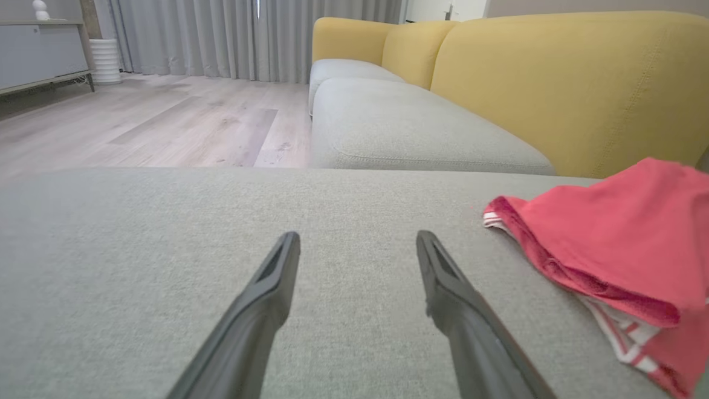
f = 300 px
closest between the surface at (424, 161) and the surface at (568, 243)	the surface at (568, 243)
estimated depth of the surface at (493, 227)	29 cm
the surface at (249, 363) camera depth	6 cm
depth at the surface at (316, 294)	20 cm
